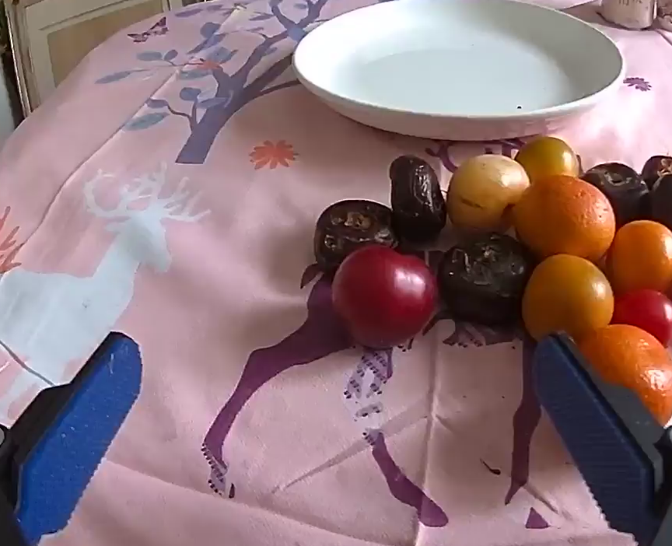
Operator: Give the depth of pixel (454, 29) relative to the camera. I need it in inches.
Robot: 15.7in.
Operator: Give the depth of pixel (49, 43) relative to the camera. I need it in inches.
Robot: 42.3in.
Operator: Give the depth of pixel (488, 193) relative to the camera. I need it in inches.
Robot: 8.1in.
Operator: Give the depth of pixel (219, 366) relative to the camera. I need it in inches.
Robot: 7.9in.
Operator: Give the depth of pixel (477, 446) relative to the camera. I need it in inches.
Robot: 6.4in.
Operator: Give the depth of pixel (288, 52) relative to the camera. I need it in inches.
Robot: 16.5in.
